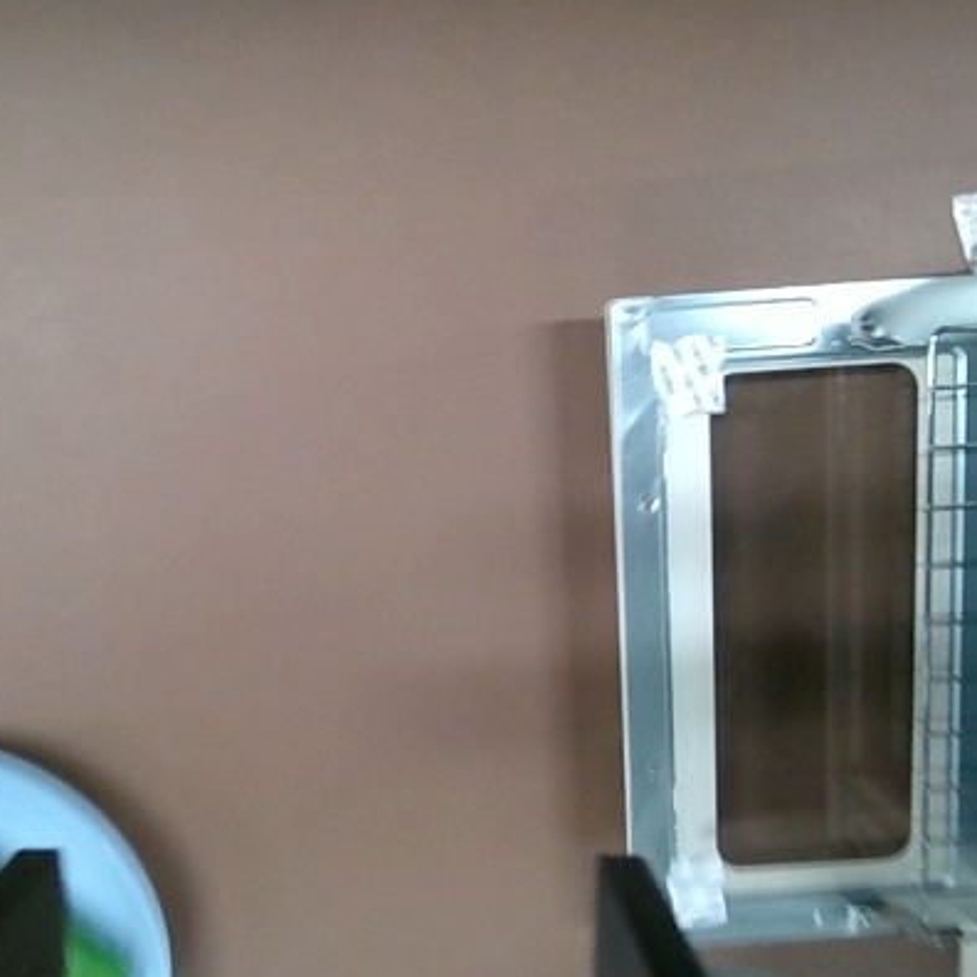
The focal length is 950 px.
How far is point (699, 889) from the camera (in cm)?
44.0
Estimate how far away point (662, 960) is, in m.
0.109
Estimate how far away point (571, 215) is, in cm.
42.6
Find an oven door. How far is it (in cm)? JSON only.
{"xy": [768, 610], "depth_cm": 45.4}
